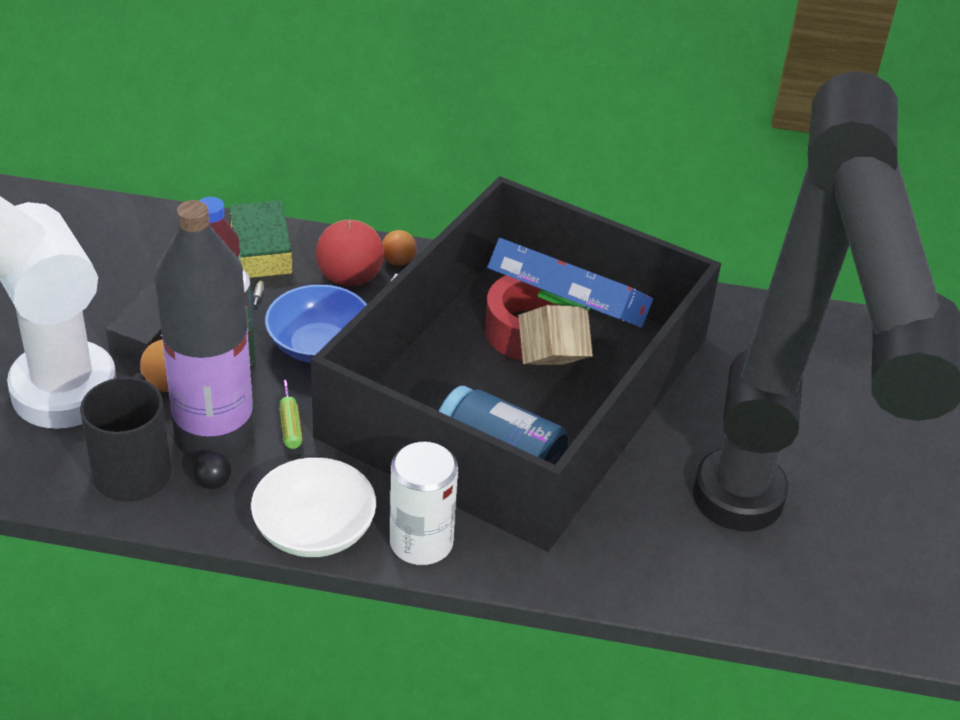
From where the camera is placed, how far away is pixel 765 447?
1.502 meters

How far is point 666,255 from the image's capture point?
1751 mm

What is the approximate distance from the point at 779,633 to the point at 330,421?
1.721 feet

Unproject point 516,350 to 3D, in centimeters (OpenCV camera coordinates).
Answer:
(4.3, -1.1, 174.9)

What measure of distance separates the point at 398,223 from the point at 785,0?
143.2 cm

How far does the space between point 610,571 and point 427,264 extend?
42.6 cm

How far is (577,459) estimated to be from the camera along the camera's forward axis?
150.7 cm

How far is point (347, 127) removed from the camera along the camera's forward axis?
3404mm

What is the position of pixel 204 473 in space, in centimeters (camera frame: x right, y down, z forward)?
(-29.1, 12.0, 156.2)

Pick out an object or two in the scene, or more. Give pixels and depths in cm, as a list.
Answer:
- box (570, 282): 162.5 cm
- sponge (262, 238): 184.1 cm

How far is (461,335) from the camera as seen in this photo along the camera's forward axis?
1.785 m

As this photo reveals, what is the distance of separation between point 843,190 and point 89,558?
1596 mm

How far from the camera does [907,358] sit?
3.934 feet

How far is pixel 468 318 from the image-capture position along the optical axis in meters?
1.808

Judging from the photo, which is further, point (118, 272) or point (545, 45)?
point (545, 45)

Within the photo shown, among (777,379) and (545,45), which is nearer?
(777,379)

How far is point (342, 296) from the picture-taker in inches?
70.16

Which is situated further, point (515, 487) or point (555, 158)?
point (555, 158)
